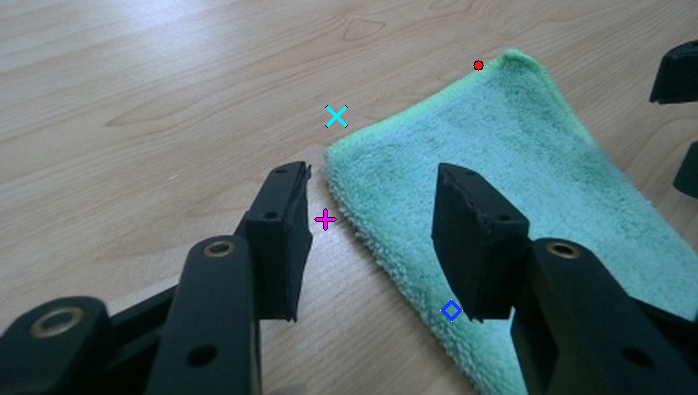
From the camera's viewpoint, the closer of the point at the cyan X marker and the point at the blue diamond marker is the point at the blue diamond marker.
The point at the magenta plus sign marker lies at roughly 14.9 centimetres from the camera.
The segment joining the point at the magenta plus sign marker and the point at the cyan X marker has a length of 5.6 centimetres.
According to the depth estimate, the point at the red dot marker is 21.1 centimetres from the camera.
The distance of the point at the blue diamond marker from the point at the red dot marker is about 14.9 centimetres.
